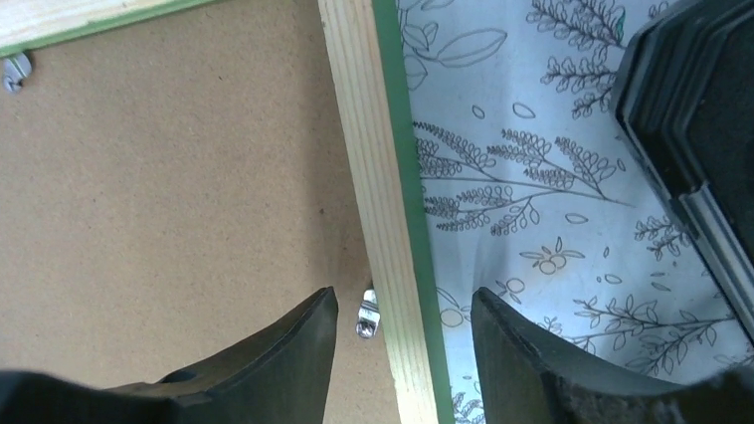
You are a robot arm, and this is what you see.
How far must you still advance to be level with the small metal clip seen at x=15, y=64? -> About 7.7 centimeters.
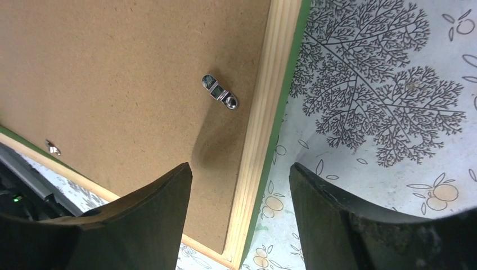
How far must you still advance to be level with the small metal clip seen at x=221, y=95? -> About 2.4 centimeters.
